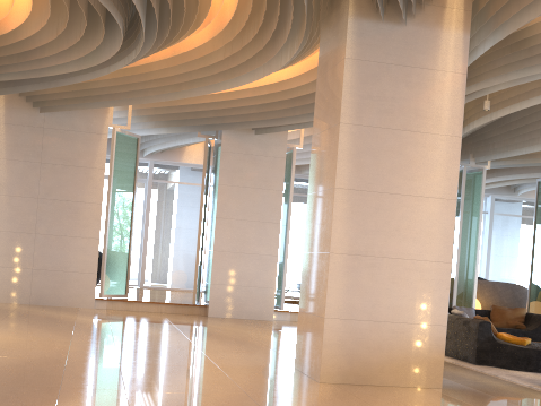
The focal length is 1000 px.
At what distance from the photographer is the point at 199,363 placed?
34.5 ft

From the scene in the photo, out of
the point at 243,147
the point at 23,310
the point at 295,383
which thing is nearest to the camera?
the point at 295,383

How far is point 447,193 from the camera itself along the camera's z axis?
9.81m

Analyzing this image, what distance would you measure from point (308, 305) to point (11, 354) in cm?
300

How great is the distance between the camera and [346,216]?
963 cm

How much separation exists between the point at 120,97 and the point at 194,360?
7.10m

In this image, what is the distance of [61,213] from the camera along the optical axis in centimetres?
1887

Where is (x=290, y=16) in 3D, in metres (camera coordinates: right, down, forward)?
(0.23, -1.96, 10.78)

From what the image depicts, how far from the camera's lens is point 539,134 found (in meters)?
17.2

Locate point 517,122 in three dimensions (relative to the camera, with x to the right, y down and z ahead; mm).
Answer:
(4368, -1421, 17533)

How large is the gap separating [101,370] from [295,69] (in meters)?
7.11

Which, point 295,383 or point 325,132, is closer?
point 295,383

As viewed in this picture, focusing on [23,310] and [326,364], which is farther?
[23,310]

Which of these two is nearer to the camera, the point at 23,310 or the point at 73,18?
the point at 73,18

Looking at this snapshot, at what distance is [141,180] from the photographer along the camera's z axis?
26475 millimetres

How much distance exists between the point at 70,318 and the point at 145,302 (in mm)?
3257

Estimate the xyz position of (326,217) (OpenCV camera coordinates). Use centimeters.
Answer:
(56, 15, 984)

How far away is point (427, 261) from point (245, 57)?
453 cm

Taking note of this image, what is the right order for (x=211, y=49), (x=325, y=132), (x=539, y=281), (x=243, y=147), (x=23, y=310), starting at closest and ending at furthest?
(x=325, y=132), (x=211, y=49), (x=23, y=310), (x=243, y=147), (x=539, y=281)

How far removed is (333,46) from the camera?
10235 mm

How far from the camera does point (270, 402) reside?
26.1 feet

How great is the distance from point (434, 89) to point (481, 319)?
13.5 ft

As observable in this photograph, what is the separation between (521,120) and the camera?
1738 cm
